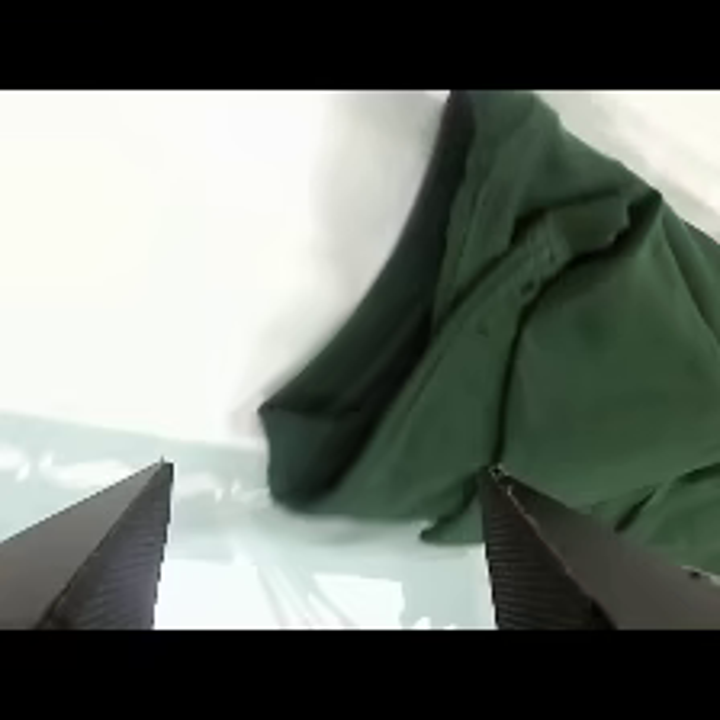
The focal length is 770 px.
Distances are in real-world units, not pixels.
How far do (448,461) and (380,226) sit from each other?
104 millimetres

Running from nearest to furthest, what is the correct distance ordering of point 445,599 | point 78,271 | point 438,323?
1. point 78,271
2. point 438,323
3. point 445,599

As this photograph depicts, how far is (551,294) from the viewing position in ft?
1.022

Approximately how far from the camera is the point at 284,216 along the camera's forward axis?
250mm

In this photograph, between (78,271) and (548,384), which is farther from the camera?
(548,384)

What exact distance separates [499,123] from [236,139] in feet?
0.309

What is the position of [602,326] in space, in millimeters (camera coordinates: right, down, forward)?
(112, -20, 324)

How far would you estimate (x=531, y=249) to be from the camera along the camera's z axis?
0.296 m

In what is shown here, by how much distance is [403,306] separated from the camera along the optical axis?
28.3 centimetres

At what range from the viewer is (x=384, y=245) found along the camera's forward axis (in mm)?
273

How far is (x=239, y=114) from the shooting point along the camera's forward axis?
0.754 ft

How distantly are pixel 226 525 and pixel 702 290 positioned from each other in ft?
0.780

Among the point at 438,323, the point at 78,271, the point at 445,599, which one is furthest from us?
the point at 445,599

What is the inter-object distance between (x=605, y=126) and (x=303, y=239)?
5.36 inches

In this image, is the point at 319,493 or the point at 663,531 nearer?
the point at 319,493

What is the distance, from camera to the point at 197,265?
0.794 ft

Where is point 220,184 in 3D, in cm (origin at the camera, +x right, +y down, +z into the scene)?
(-3.5, -5.7, 23.5)

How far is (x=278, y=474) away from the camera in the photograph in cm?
28.5

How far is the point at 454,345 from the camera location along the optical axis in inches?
11.70

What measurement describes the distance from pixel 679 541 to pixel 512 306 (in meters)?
0.227

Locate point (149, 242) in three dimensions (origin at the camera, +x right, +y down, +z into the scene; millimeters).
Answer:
(-56, -39, 232)

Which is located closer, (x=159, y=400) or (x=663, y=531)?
(x=159, y=400)

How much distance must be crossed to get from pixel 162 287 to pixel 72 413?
48mm
